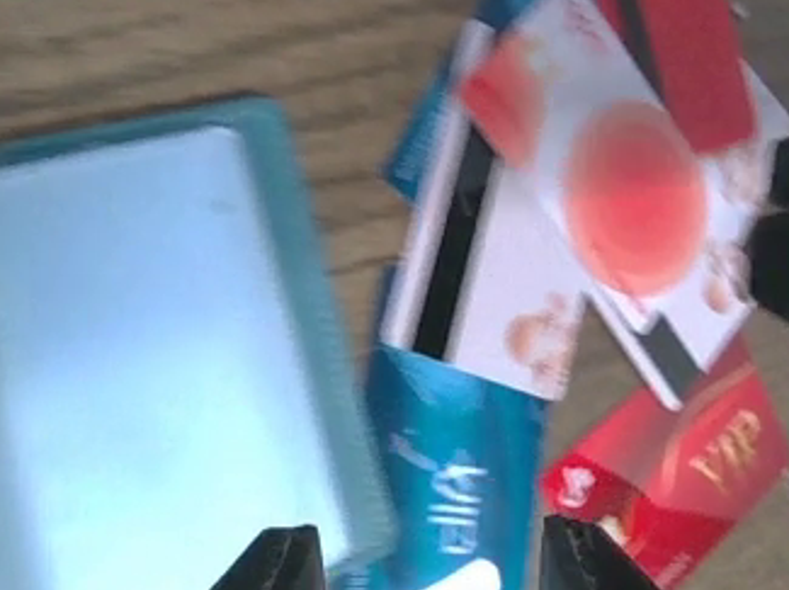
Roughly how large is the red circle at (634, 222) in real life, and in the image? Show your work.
Physical span ~ 5.4 cm
Edges: (634, 103), (634, 295)
Span in the image = 295 - 103 = 192 px
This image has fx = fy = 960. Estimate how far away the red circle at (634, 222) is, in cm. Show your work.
Depth = focal length * physical span / span in the image = 960 * 5.4 / 192 = 27.0 cm
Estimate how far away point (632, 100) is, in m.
0.27
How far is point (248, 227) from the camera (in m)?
0.20
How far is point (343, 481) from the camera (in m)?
0.20
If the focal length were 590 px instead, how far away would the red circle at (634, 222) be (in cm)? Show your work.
Depth = focal length * physical span / span in the image = 590 * 5.4 / 192 = 16.6 cm
